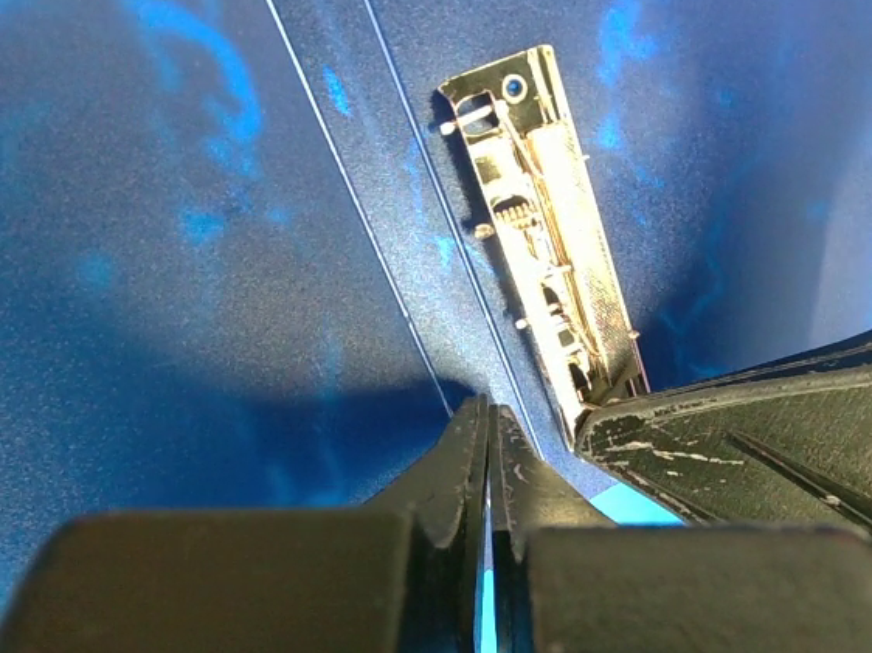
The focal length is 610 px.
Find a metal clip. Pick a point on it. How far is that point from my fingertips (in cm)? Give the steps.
Where the fingertips would meet: pixel (491, 420), depth: about 14.9 cm
Metal clip: pixel (512, 120), depth: about 13.7 cm
Forward = object depth - fingertip depth = 13.7 - 14.9 = -1.2 cm
Right of the fingertips: about 0.5 cm
Down from the fingertips: about -7.0 cm
Total distance = sqrt(forward^2 + right^2 + down^2) = sqrt((-1.2)^2 + 0.5^2 + (-7.0)^2) = 7.1 cm
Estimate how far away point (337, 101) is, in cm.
12.6
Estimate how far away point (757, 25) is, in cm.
16.2
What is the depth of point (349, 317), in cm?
13.6
